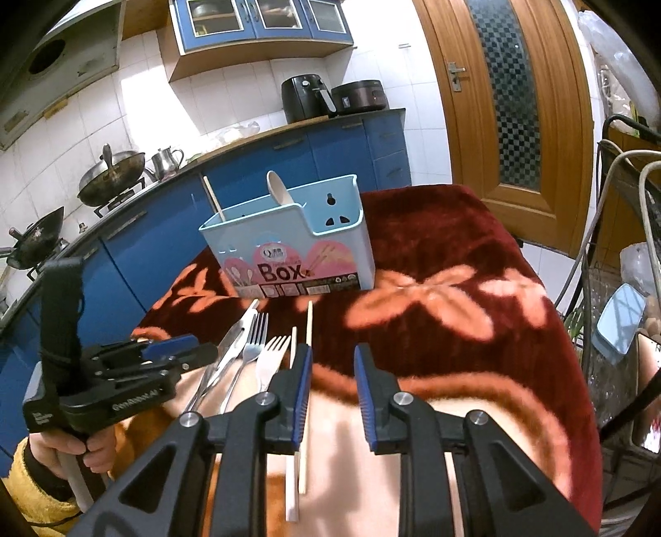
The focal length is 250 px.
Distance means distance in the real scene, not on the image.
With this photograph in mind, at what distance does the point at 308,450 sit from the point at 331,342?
0.331 feet

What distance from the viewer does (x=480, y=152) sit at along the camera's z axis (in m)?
1.084

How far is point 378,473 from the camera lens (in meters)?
0.126

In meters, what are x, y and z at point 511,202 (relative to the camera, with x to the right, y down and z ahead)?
(1.024, -0.479, 1.114)

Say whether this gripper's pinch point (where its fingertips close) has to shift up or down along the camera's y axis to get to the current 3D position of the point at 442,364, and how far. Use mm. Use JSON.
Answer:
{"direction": "down", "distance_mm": 24}

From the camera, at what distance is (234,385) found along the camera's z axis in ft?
0.689

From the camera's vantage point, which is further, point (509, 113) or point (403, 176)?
point (403, 176)

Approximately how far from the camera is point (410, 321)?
220 millimetres

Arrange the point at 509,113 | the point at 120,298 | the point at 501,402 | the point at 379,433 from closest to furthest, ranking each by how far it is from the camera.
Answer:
the point at 379,433
the point at 501,402
the point at 120,298
the point at 509,113

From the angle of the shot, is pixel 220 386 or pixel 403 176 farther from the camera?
pixel 403 176

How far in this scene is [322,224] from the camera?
300 millimetres

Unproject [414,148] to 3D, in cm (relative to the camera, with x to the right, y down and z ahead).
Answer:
(52.4, -86.8, 136.5)

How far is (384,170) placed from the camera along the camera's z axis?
51.55 inches

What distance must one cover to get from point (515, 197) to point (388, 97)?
3.180 feet

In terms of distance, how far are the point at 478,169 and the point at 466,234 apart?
1.237 meters

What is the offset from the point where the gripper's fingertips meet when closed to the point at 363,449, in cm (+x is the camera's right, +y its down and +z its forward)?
(2.0, 7.1, 1.2)

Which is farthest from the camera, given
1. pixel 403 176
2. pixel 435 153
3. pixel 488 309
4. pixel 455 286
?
pixel 403 176

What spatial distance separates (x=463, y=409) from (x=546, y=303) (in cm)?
14.2

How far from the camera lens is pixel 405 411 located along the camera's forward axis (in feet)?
0.233

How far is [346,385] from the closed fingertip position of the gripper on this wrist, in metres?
0.069

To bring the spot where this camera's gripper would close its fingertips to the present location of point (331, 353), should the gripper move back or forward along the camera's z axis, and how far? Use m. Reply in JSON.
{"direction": "forward", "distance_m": 0.086}

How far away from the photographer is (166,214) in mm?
641

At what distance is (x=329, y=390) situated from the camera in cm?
18.5

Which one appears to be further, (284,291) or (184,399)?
(284,291)

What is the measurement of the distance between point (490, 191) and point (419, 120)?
1.955ft

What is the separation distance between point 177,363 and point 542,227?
5.283ft

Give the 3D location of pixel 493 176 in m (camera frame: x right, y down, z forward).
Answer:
(0.915, -0.625, 1.116)
